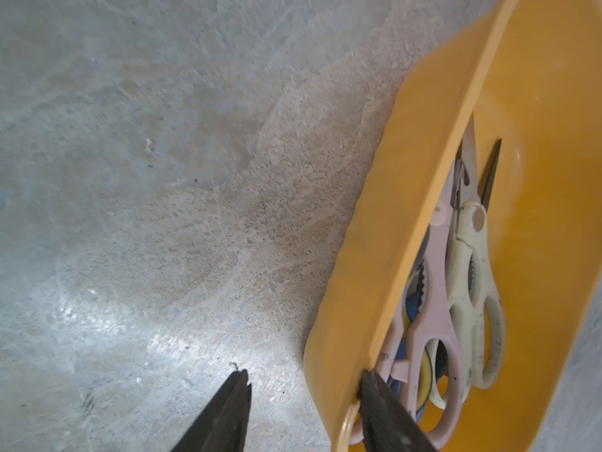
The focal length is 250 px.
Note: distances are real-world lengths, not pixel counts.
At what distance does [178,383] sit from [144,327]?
0.110 feet

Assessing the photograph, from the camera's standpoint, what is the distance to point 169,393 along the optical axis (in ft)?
0.41

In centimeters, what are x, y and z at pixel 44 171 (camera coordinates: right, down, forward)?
(-9.7, -1.9, 9.8)

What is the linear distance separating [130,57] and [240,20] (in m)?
0.05

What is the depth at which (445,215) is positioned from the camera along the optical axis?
139 mm

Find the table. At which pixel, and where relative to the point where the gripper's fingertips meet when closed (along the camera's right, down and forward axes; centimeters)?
(111, 196), offset (-8.0, -6.6, 1.4)

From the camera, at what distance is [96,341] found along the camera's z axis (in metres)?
0.11

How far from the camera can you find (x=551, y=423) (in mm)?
300

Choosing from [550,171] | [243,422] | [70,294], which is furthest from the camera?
[550,171]

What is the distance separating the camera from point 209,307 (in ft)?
0.42

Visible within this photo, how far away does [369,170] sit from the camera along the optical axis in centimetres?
14.0

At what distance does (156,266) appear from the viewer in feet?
0.38

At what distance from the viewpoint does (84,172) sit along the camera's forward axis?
0.10 meters

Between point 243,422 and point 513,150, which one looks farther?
point 513,150

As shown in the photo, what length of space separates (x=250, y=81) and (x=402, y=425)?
0.14 meters

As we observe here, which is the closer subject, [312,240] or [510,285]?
[312,240]

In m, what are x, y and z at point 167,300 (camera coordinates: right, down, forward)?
(-0.063, 0.033, 0.119)
